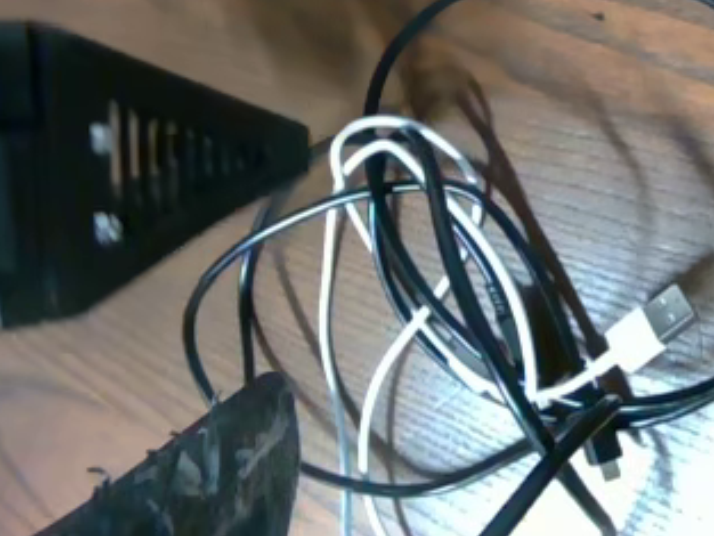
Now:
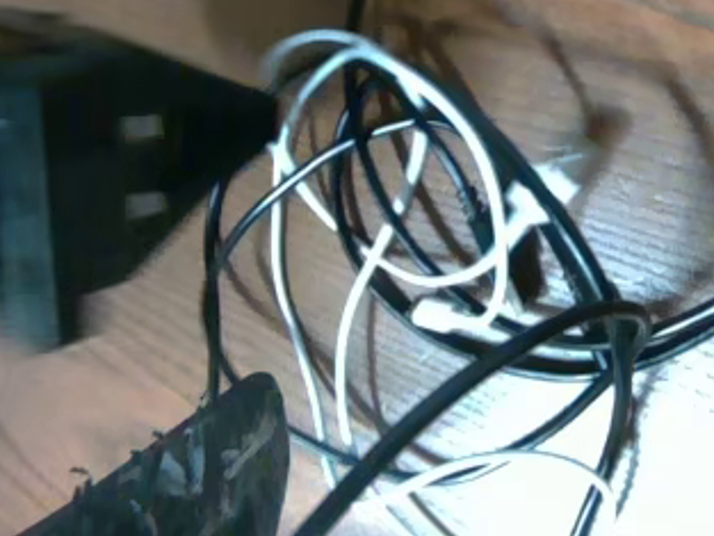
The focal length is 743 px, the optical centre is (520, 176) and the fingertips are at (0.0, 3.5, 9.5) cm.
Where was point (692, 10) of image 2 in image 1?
[693, 65]
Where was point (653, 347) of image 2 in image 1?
[674, 399]
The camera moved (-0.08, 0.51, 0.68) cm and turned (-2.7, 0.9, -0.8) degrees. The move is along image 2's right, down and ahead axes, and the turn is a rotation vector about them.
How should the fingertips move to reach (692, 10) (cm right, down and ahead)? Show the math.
Same point in image 1: (693, 65)
Lens distortion: small
Corrected for the turn = (693, 65) rotated by (2.7, -0.9, 0.8) degrees = (684, 32)
Parallax in y = 32 - 10 = 22 px
Pixels from centre = 32 - 176 = -144 px
Depth = (focal length * move down - pixels from centre * move ahead) / parallax = (743 * 0.51 - (-144) * 0.68) / 22 = (378.93 - (-97.92)) / 22 = 476.85 / 22 = 21.7 cm
Right of the camera = (x - centre x) * depth / focal length = (692 - 520) * 21.7 / 743 = 5.0 cm
Down from the camera = (y - centre y) * depth / focal length = (10 - 176) * 21.7 / 743 = -4.8 cm
From the fingertips = (right, down, depth) - fingertips = (5.0, -4.8, 21.7) - (0.0, 3.5, 9.5) = (5.0, -8.3, 12.2) cm
Would closing now pinch that exact spot? no
